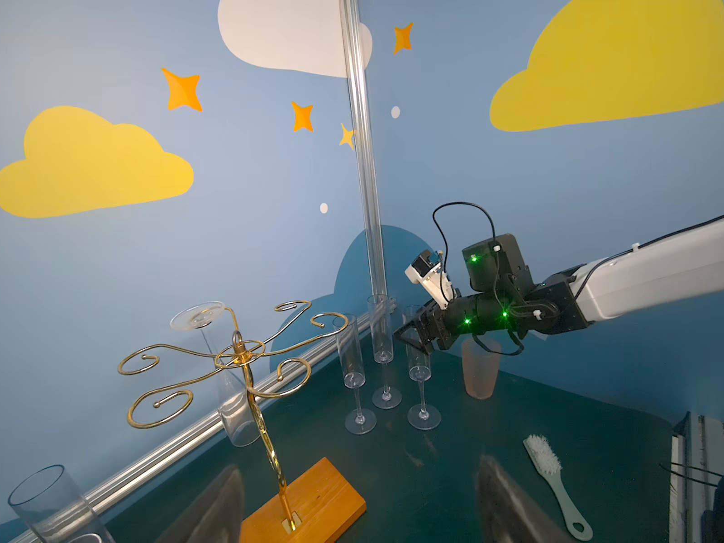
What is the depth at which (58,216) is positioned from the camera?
428 millimetres

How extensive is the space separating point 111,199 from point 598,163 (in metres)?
0.81

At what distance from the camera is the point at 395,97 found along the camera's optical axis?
75.5 cm

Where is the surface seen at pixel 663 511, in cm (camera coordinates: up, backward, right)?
(-32.4, -42.2, 43.8)

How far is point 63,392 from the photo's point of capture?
17.69 inches

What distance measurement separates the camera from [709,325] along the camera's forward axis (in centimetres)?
51.8

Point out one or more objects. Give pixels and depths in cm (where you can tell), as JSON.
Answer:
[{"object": "pinkish cup", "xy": [479, 371], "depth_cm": 63.5}, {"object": "wine glass rack", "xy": [253, 390]}]

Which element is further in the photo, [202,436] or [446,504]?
[202,436]

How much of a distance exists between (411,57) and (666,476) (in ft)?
2.82

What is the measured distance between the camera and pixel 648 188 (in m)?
0.53

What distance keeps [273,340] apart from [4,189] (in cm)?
49.0

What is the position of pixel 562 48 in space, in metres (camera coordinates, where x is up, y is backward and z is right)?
(0.348, -0.548, 0.337)

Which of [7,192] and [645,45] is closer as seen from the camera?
[7,192]

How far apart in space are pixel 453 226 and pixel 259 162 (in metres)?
0.47

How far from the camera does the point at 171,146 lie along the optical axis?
0.52 metres

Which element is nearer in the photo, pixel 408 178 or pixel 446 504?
pixel 446 504

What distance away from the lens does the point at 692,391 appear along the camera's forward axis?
1.811 ft

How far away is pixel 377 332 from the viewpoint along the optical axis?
2.075 ft
